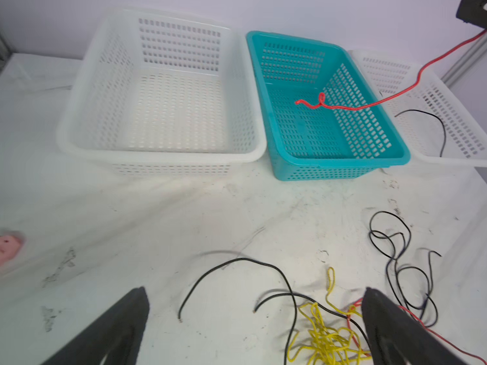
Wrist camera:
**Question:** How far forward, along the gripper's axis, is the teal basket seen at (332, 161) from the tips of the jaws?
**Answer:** Approximately 25.2 centimeters.

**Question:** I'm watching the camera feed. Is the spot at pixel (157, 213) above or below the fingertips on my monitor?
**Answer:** Above.

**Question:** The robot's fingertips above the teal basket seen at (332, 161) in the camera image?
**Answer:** No.

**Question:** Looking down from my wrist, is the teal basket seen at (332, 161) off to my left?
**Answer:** No.

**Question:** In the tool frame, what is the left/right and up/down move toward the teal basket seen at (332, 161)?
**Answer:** Right by 12.0 centimeters, then down by 4.4 centimeters.

